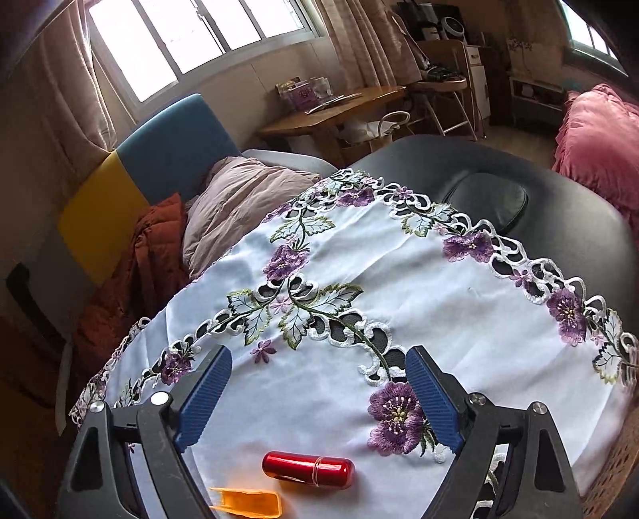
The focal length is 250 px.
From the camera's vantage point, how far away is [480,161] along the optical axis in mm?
324

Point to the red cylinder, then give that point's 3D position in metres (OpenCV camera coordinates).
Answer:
(308, 469), at (-0.007, 0.138, 0.138)

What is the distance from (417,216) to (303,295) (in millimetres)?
174

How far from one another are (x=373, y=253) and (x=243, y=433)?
0.239 metres

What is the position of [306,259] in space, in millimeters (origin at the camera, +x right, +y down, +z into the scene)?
(-15, -26, 314)

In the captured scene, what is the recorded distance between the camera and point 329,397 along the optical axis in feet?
0.639

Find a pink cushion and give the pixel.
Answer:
[599,136]

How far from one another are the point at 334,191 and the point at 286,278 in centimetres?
18.5

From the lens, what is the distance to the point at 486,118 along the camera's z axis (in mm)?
1328

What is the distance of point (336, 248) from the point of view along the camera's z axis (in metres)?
0.305

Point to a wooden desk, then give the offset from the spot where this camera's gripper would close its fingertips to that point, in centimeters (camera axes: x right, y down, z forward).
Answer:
[332, 112], offset (4.9, -62.7, 59.2)

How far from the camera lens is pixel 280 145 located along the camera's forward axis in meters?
1.017

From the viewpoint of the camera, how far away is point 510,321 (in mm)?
166

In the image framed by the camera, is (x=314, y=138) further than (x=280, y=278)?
Yes

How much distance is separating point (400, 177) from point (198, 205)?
524 millimetres

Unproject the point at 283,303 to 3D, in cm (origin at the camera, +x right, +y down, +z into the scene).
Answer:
(-4.0, 2.8, 28.2)

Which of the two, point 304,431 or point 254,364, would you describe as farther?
point 254,364

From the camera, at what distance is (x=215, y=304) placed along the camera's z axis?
1.073ft

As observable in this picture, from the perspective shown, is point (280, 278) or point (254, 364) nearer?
point (254, 364)

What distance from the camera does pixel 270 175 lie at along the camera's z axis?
0.510 meters
